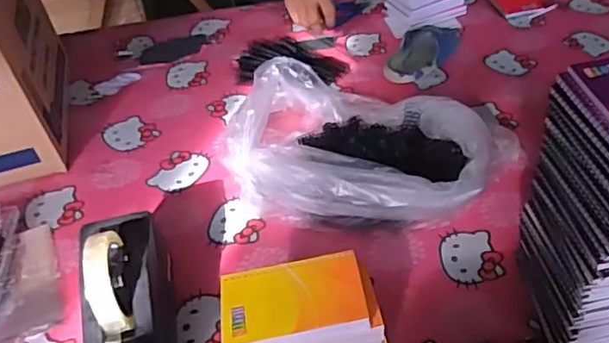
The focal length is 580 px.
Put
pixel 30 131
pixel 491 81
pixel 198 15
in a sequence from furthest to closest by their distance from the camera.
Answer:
pixel 198 15 → pixel 491 81 → pixel 30 131

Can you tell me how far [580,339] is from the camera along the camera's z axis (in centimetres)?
57.1

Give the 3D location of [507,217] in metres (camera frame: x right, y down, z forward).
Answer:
(0.265, 0.061, 0.735)

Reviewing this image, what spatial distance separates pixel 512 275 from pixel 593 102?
0.28 metres

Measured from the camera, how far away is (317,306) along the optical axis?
54.5 cm

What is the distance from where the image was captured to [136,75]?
110.2 cm

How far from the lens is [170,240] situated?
77.6 cm

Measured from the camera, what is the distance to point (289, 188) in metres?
0.73

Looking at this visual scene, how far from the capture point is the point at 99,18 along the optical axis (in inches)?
90.33

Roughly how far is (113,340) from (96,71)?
64.5 cm

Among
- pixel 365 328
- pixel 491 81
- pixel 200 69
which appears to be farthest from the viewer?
pixel 200 69

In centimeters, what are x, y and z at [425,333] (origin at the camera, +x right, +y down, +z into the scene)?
(13.3, 17.7, 62.9)

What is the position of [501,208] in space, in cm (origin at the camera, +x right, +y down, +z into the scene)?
(26.1, 4.9, 74.7)

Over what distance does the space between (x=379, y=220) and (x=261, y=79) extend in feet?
0.88

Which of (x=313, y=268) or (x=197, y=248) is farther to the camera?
(x=197, y=248)

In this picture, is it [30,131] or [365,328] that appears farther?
[30,131]

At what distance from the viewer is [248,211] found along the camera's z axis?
31.67 inches

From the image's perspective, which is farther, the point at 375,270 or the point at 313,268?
the point at 375,270

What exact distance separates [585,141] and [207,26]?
905 millimetres

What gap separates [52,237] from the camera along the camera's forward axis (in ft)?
2.70

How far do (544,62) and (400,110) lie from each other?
1.085 ft

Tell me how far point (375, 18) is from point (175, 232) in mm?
618

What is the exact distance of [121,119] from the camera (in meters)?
1.00
